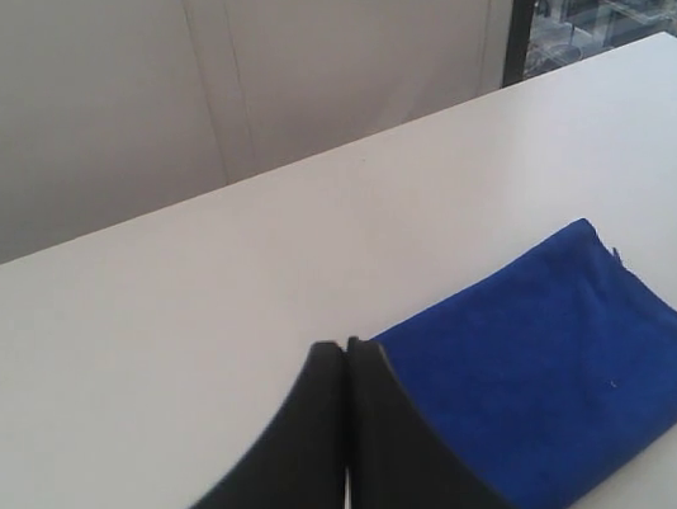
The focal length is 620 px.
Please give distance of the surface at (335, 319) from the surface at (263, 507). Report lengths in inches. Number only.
20.0

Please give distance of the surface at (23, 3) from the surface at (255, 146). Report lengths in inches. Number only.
12.5

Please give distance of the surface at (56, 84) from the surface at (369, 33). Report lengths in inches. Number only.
15.4

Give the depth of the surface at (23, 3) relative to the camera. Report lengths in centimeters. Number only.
59.5

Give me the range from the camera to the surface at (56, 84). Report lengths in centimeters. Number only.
65.5

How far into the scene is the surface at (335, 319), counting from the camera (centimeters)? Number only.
57.6

